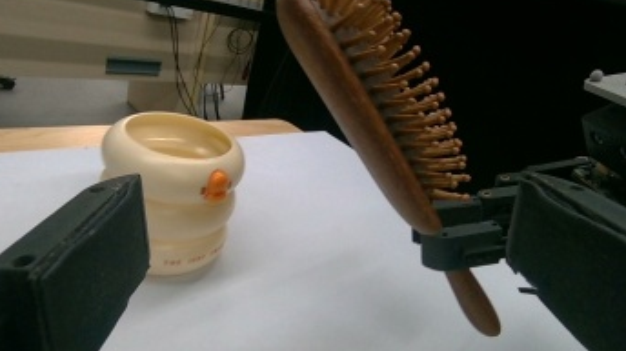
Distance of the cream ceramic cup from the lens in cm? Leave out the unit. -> 25.6
